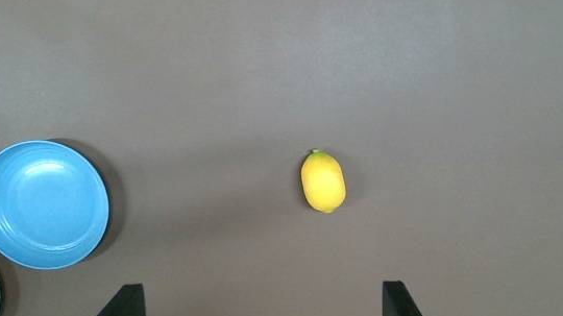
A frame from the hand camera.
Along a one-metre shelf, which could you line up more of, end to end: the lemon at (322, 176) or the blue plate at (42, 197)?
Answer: the lemon
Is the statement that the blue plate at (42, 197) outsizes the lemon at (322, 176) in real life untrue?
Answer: no
